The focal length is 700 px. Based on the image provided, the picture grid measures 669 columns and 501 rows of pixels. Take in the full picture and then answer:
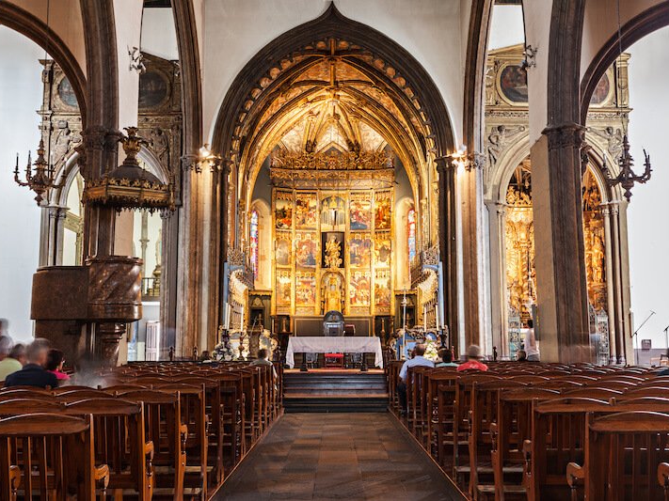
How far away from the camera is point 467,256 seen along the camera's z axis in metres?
17.1

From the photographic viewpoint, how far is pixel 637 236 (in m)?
18.0

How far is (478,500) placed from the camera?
4951 millimetres

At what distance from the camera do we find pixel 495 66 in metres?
18.1

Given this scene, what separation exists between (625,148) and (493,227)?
26.1ft

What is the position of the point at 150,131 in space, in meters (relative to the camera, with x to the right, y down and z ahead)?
(-4.77, -3.09, 18.02)

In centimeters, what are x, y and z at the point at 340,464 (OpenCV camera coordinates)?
(5, 208, 675)

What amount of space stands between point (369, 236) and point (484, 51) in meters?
12.3

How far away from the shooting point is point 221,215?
18.0 m

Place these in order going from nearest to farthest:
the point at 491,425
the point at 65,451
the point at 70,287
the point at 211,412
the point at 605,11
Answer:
the point at 65,451 → the point at 491,425 → the point at 211,412 → the point at 70,287 → the point at 605,11

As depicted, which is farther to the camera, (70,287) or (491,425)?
(70,287)

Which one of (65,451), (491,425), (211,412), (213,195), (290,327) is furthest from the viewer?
(290,327)

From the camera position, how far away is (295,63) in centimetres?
1987

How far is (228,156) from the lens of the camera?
1803 centimetres

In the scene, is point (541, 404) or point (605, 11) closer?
point (541, 404)

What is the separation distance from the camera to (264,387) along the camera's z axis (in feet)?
31.9

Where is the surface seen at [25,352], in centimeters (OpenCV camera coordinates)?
(-277, 92, 625)

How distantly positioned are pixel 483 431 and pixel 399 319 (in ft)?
70.3

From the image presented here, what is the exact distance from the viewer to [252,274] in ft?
77.7

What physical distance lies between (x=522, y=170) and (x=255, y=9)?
9514 mm

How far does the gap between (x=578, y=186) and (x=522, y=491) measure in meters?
6.51

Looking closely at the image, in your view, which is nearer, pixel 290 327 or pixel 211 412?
pixel 211 412

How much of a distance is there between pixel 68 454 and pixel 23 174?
1514 cm
